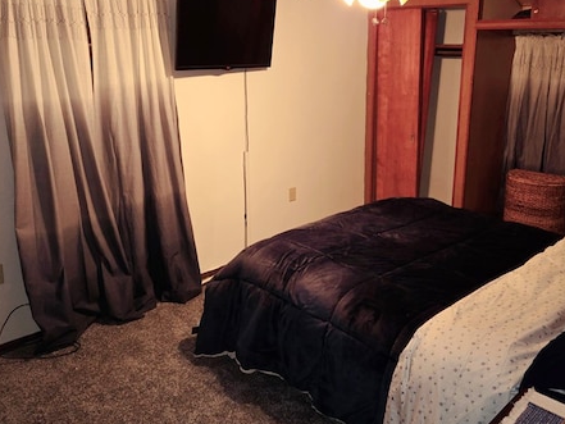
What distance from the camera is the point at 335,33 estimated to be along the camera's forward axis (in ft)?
14.8

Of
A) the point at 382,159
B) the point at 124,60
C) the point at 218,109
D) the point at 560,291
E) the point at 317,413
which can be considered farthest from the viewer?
the point at 382,159

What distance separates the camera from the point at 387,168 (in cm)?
492

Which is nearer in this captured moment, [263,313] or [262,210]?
[263,313]

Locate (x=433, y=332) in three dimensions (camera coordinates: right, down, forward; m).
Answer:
(0.58, 0.46, 2.01)

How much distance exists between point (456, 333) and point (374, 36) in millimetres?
3394

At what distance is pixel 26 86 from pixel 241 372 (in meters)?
1.93

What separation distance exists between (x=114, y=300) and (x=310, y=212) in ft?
6.45

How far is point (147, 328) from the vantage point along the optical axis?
11.3 ft

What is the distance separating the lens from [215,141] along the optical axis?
399cm

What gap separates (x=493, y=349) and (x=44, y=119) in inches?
102

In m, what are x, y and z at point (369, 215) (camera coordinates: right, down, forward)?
(0.55, 0.02, 3.33)

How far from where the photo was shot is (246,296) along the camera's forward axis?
2.79 m

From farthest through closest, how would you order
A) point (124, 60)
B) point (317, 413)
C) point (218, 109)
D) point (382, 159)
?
point (382, 159) → point (218, 109) → point (124, 60) → point (317, 413)

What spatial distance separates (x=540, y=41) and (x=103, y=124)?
10.7ft

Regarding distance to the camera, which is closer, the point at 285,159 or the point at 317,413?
the point at 317,413

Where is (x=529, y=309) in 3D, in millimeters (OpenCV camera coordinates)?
(981, 387, 2061)

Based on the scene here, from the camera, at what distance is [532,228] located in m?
3.06

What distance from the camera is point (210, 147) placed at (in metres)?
3.97

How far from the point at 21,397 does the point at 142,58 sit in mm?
1999

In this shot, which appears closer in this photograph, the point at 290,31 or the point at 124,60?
the point at 124,60

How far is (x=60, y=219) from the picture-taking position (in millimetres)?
3207

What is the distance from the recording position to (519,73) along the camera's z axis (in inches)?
163
